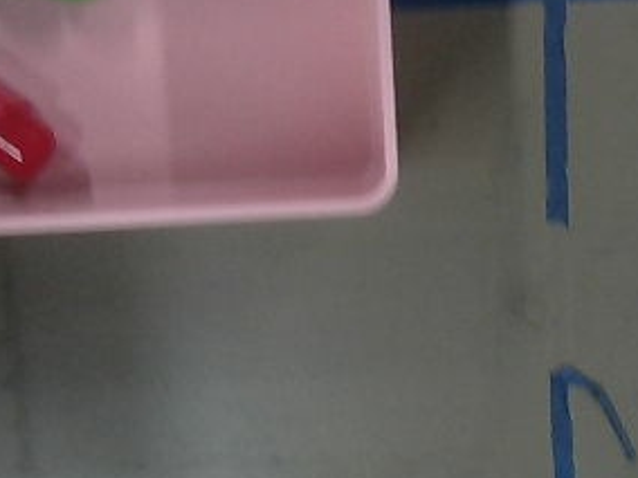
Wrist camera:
Query: How far does the camera sit from the point at (378, 263)? Round it. Answer in a sentence.
Result: The depth of the point at (378, 263) is 0.48 m.
Query: How far does the camera sit from the point at (90, 387)? Round it. Answer in a sentence.
Result: The depth of the point at (90, 387) is 0.50 m.
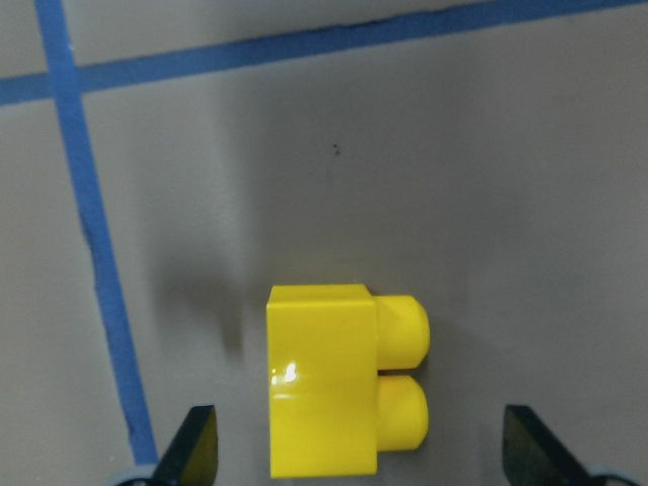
Query: How far does the camera sit from the point at (313, 15)? Round it. Answer in a sentence.
Result: The depth of the point at (313, 15) is 0.17 m.
Query: How far does the camera sit from the point at (181, 428)? Round it. Answer in a sentence.
Result: The depth of the point at (181, 428) is 0.13 m.
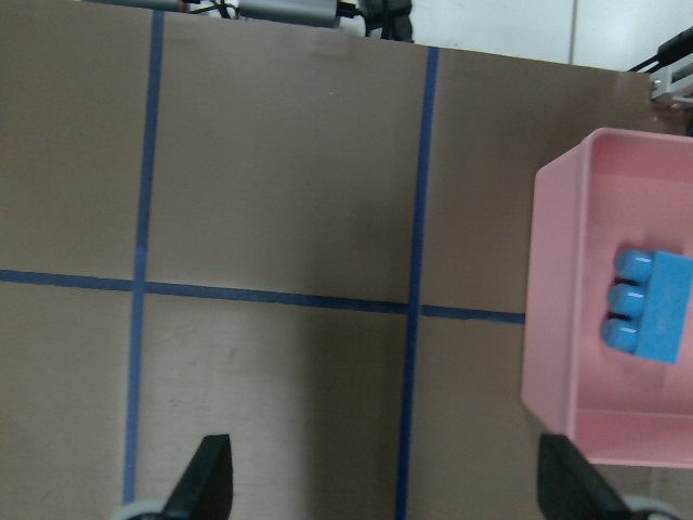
Query: How far does the camera sit from the point at (439, 130)? Round it. Answer in a sentence.
Result: The depth of the point at (439, 130) is 0.45 m.
Query: How far does the camera sit from the point at (519, 176)? Round it. Answer in a sentence.
Result: The depth of the point at (519, 176) is 0.45 m.
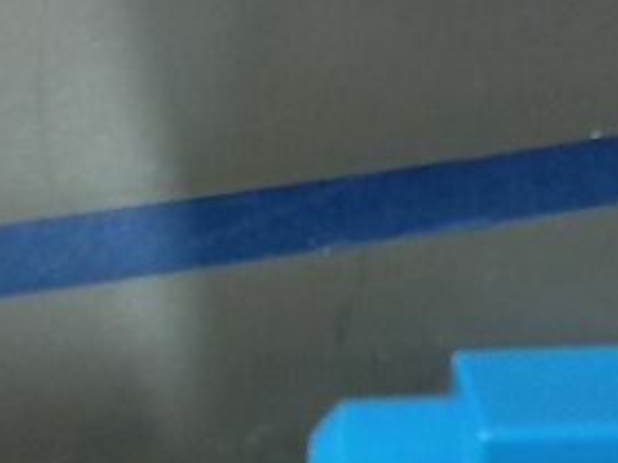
Query: How far does the camera sit from the point at (265, 164)? Round it. Answer in a sentence.
Result: The depth of the point at (265, 164) is 0.15 m.
Query: How far does the camera sit from the point at (555, 87)? Round it. Answer in a sentence.
Result: The depth of the point at (555, 87) is 0.14 m.
